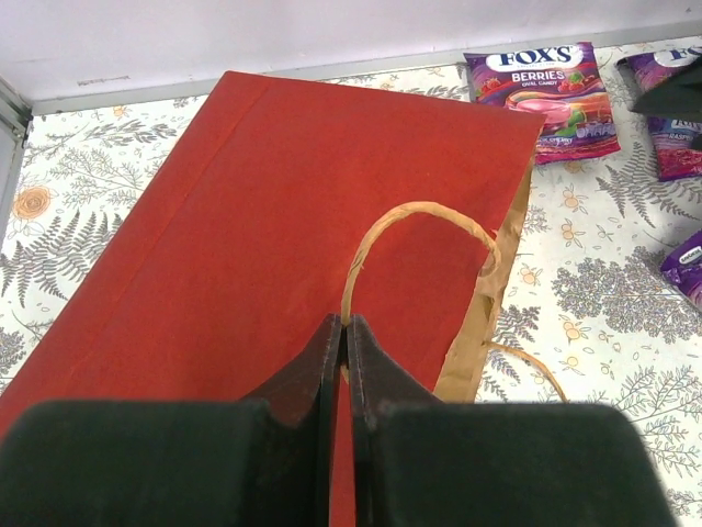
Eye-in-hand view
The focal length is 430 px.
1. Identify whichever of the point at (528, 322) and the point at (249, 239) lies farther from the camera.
the point at (528, 322)
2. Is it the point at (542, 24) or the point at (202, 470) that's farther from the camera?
the point at (542, 24)
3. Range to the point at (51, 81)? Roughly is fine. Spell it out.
twenty inches
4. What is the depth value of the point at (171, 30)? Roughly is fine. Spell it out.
eighteen inches
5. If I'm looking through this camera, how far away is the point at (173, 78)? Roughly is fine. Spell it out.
twenty inches
